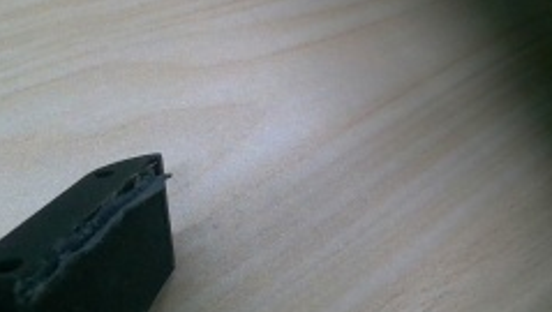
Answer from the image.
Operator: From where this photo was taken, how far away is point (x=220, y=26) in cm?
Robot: 13.7 cm
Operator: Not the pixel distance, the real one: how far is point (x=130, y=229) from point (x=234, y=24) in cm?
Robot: 7.4 cm
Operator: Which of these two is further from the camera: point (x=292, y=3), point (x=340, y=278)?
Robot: point (x=292, y=3)
